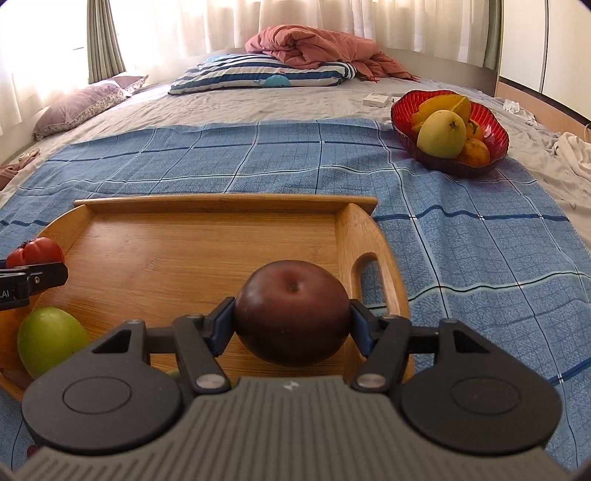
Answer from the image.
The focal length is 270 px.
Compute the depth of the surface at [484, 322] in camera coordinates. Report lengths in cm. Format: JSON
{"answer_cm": 16.9}

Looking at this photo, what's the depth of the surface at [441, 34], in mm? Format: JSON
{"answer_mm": 1037}

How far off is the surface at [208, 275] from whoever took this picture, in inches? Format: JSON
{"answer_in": 8.4}

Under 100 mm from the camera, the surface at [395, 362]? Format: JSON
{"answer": true}

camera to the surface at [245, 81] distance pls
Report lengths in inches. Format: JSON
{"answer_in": 33.6}

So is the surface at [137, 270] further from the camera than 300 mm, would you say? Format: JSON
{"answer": false}

